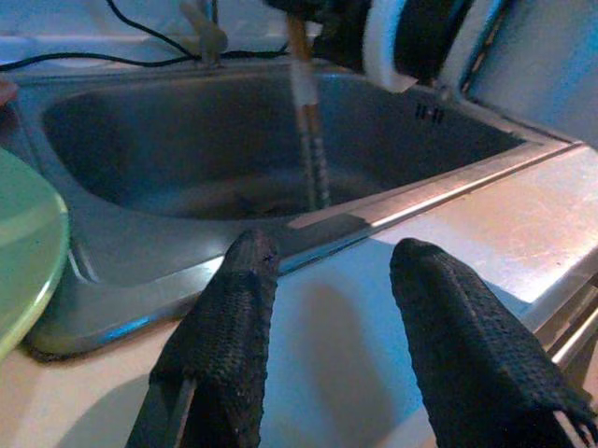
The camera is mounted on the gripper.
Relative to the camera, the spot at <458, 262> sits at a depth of 8.0 centimeters.
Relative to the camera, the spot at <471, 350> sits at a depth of 6.0 centimeters.
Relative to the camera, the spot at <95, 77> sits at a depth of 41.8 centimeters.
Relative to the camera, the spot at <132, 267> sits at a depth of 15.5 centimeters.
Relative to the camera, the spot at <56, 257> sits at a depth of 13.4 centimeters.
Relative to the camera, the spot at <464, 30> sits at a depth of 11.1 centimeters.
